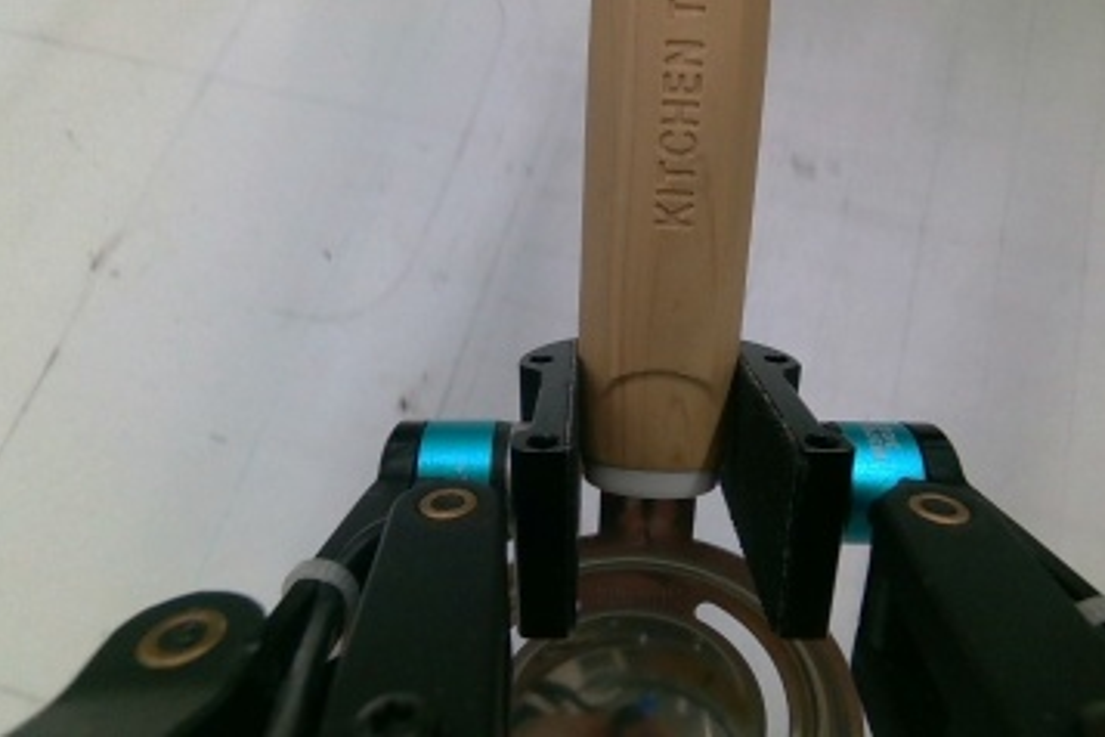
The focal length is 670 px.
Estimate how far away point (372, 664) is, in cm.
5.0
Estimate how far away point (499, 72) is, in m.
0.233
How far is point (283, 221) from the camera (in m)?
0.219
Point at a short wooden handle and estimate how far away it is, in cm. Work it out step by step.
Location: (676, 44)
Edges: (583, 236), (746, 247)
Size in pixels = sqrt((746 - 583)^2 + (247 - 236)^2) = 163 px
Physical size: about 2.1 cm
Depth = focal length * physical size / size in pixels = 670 * 2.1 / 163 = 8.6 cm
